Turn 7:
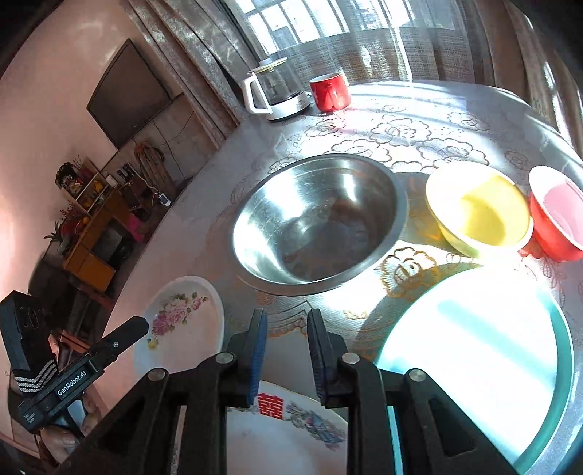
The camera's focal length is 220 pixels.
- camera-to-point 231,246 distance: 8.3 in
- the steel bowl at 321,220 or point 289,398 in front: point 289,398
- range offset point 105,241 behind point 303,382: 76.4 in
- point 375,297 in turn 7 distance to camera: 7.1 in
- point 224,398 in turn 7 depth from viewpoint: 2.5 in
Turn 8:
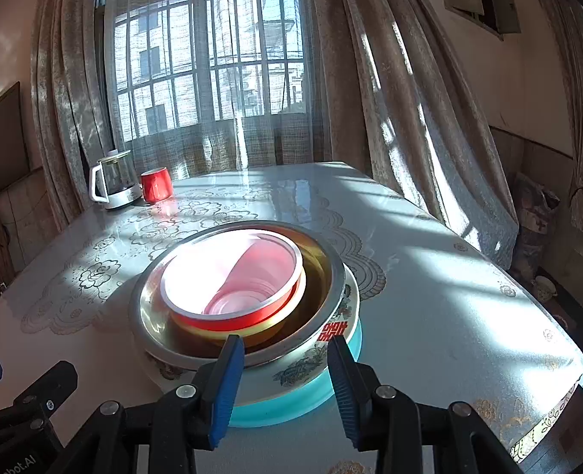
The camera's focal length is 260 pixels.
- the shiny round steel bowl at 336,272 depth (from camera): 7.7 in
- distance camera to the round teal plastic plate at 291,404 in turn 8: 6.0 in
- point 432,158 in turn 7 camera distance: 9.6 in
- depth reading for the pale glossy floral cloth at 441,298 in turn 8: 10.6 in
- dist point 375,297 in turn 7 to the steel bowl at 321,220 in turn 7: 4.5 in
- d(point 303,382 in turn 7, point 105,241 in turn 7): 117.9 in
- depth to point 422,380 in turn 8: 7.0 in
